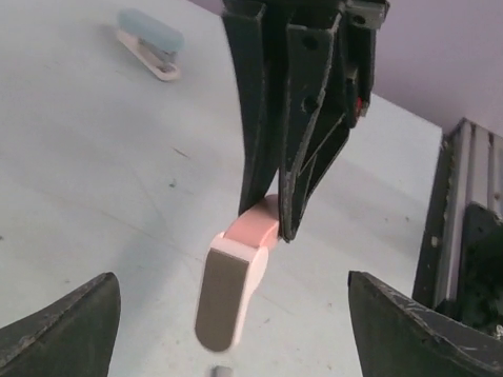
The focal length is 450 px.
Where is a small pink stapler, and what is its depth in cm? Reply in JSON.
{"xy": [237, 258], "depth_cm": 22.9}
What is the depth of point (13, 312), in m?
0.311
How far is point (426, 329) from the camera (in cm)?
9.4
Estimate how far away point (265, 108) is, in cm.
23.8
